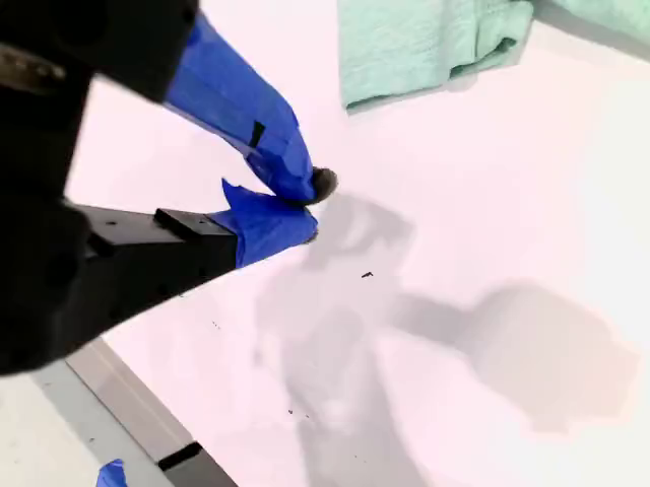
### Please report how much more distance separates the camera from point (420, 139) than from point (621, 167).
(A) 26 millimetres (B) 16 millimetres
(A) 26 millimetres

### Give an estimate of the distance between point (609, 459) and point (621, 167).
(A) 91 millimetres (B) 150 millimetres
(A) 91 millimetres

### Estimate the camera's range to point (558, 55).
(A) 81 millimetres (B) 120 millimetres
(B) 120 millimetres

